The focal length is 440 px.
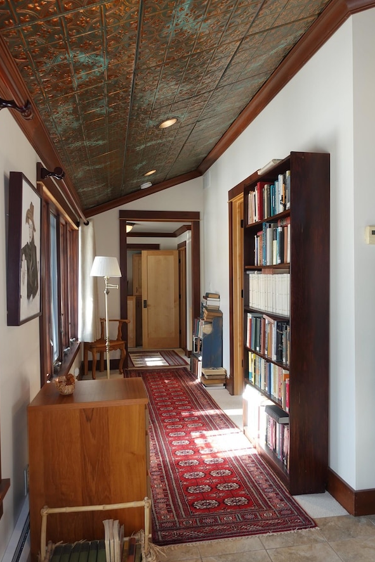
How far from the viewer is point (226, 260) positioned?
5.23 m

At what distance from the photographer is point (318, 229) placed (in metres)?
2.68

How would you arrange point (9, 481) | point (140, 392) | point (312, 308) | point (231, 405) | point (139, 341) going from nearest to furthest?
point (9, 481), point (140, 392), point (312, 308), point (231, 405), point (139, 341)

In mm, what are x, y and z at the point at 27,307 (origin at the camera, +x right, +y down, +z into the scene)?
(-813, 136, 2233)

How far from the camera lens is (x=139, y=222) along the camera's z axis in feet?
24.6

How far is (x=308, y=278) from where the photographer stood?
2.67 m

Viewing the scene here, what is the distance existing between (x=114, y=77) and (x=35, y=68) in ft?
1.80

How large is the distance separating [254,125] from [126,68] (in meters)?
1.97

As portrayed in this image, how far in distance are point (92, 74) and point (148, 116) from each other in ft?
3.63

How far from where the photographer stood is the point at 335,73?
2599mm

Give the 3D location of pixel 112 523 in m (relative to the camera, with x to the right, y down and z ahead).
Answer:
(-0.33, 1.08, 1.96)

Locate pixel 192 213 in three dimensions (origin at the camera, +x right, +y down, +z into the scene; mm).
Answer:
(77, -1023, 6622)

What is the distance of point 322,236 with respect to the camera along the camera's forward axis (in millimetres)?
2684

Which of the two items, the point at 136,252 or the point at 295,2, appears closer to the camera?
the point at 295,2

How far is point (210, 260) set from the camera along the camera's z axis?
242 inches

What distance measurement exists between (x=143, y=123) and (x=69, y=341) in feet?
9.24

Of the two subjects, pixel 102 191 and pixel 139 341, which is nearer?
pixel 102 191

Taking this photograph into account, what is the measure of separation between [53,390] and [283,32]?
250 centimetres

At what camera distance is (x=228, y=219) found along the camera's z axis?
5053 millimetres

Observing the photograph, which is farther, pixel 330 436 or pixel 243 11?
pixel 330 436

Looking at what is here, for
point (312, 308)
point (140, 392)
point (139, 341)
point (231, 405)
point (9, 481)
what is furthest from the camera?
point (139, 341)

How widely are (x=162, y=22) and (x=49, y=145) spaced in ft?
4.09

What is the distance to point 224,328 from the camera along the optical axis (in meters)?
5.34
